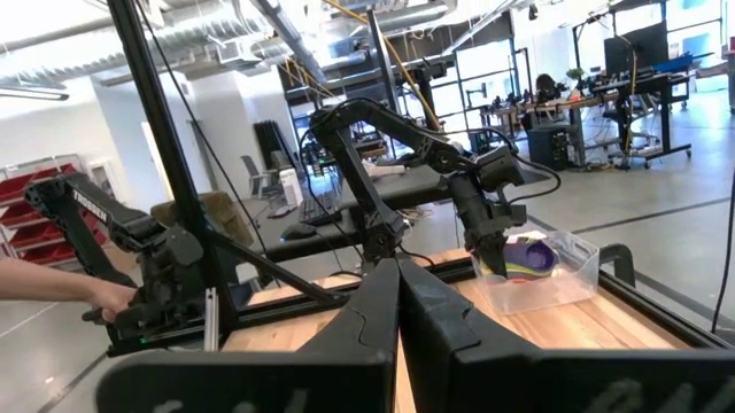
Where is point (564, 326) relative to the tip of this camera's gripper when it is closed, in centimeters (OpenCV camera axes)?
(30.5, 16.4, 47.3)

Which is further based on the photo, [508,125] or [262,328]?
[508,125]

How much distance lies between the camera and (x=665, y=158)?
474.1 centimetres

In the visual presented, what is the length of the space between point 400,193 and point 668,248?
2.512 meters

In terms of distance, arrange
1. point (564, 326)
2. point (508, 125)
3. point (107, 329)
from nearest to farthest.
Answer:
point (564, 326)
point (107, 329)
point (508, 125)

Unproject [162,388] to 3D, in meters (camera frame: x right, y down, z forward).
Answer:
(-0.019, 0.017, 0.035)

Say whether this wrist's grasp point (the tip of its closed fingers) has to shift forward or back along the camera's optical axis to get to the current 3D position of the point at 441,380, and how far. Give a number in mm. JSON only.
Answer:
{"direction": "back", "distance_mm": 43}

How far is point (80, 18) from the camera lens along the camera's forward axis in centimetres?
411.8

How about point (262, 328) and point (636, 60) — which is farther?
point (636, 60)

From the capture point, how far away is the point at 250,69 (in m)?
5.755

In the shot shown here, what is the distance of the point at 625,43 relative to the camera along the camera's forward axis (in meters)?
4.640

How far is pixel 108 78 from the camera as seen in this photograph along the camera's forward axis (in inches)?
198.98

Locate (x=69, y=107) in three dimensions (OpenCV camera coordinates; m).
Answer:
(-3.894, -1.364, 4.865)

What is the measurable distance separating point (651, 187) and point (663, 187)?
0.098m

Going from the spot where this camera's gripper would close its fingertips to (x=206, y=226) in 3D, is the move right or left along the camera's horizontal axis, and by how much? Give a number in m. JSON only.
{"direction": "left", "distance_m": 0.332}

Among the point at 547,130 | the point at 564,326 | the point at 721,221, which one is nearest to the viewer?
the point at 564,326

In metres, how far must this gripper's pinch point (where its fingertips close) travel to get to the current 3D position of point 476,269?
0.682

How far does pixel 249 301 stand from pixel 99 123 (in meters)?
5.375

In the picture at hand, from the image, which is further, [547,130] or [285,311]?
[547,130]

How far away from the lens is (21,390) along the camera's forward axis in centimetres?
250.3

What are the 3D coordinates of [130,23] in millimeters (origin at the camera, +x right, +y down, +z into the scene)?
(-423, -338, 665)

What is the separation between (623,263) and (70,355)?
145.29 inches

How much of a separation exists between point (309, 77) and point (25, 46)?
338.4cm

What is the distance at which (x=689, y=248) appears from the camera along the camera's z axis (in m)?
2.527

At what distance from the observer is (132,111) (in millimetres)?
5378

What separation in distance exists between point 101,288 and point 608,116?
5984mm

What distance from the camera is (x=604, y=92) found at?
15.809 ft
